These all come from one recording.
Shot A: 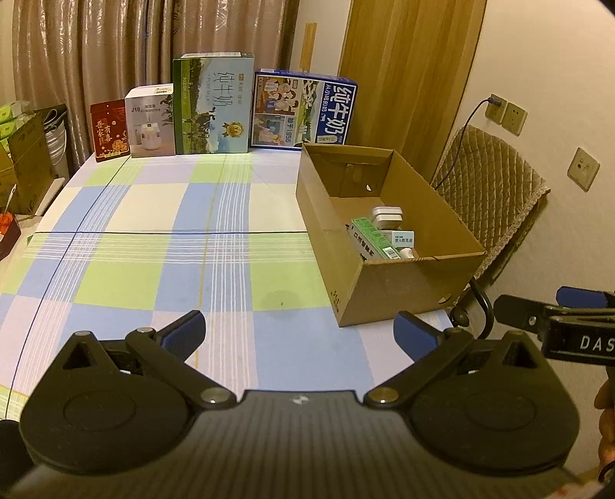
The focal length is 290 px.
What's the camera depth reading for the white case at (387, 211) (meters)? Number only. 0.523
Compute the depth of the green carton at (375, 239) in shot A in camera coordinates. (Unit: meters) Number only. 0.412
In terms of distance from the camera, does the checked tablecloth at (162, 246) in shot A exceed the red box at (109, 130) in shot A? No
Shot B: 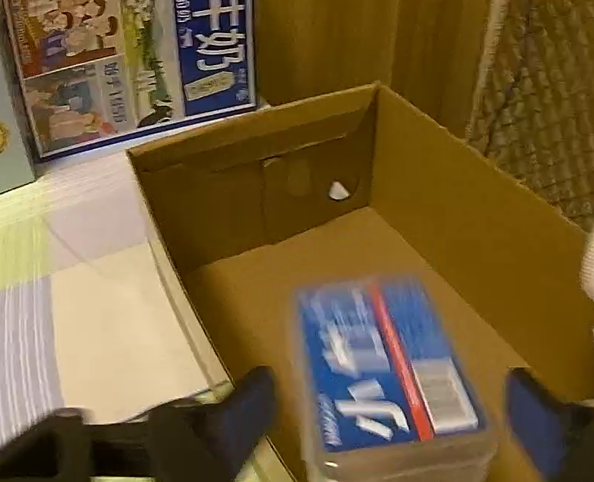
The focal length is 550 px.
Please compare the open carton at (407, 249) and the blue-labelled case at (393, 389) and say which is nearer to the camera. blue-labelled case
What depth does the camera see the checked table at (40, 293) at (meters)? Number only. 0.452
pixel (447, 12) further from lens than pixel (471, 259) Yes
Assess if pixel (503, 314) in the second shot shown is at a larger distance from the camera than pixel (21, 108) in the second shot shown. No
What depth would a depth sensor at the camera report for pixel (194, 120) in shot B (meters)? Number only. 0.649
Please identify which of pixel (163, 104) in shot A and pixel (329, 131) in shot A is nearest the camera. pixel (163, 104) in shot A
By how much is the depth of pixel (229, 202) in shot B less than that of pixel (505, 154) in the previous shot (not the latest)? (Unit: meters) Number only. 0.241
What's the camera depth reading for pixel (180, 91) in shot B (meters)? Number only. 0.618
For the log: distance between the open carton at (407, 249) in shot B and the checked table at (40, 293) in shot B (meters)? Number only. 0.330
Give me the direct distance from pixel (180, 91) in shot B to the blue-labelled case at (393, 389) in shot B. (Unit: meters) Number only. 0.547
